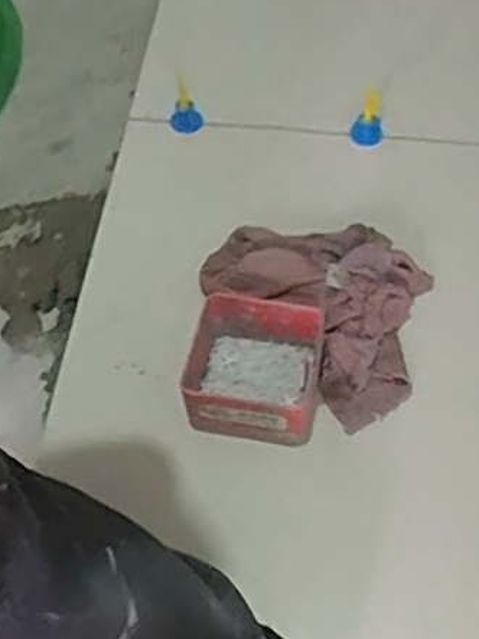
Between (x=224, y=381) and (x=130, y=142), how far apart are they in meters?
0.296

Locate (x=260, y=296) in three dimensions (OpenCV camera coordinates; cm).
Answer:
(1.8, -1.8, 70.7)

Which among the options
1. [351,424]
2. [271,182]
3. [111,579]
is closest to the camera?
[111,579]

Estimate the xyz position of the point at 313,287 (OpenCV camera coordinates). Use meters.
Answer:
(0.061, -0.025, 0.690)

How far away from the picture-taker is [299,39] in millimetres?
1100

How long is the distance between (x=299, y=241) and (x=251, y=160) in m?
0.131

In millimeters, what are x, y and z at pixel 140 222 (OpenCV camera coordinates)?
(-90, -87, 808)

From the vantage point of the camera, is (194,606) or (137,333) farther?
(137,333)

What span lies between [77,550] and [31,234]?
0.489 metres

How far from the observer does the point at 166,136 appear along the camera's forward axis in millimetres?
866

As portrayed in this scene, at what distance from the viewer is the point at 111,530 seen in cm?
45.8

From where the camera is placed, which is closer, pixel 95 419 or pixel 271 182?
pixel 95 419

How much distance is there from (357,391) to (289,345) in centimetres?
6.9

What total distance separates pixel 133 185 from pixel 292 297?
233 mm

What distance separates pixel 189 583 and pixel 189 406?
0.649 ft

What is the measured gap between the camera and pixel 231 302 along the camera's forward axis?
0.686 meters

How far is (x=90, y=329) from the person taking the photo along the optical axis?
2.465 feet

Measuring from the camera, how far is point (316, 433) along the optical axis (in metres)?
0.668

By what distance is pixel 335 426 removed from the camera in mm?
671

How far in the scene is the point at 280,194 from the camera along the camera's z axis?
0.816 m

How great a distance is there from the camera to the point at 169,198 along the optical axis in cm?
82.2

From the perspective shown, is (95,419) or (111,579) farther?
(95,419)

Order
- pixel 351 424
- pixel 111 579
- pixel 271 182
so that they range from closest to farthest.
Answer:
pixel 111 579
pixel 351 424
pixel 271 182
